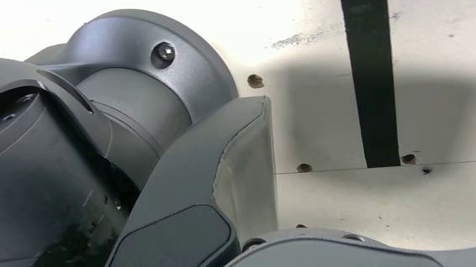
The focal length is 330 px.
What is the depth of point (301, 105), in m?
0.188
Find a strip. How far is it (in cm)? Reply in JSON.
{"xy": [370, 53], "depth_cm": 16.1}
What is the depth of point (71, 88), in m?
0.114
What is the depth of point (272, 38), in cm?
16.6
